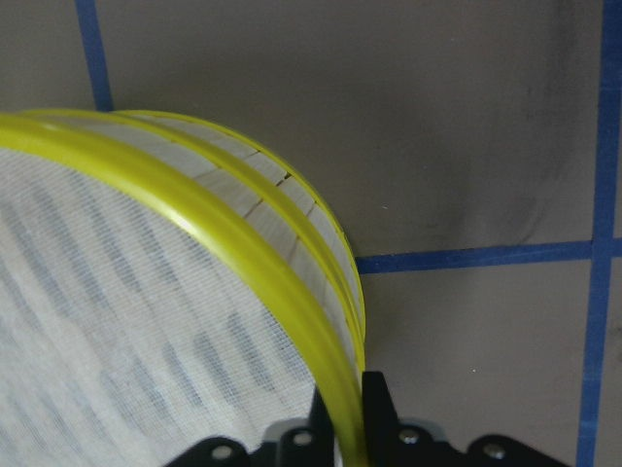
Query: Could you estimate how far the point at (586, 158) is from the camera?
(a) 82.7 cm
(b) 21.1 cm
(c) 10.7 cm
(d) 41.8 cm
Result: b
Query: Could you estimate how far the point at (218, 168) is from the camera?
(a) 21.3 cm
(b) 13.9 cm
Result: b
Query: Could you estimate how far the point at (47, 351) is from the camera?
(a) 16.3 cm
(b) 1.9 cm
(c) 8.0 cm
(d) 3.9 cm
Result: a
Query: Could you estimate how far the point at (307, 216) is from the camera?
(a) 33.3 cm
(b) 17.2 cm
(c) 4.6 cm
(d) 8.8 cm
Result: b
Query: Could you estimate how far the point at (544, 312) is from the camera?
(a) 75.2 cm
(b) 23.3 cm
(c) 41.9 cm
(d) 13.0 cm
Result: b
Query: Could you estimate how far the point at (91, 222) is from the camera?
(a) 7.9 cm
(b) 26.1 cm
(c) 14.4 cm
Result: c
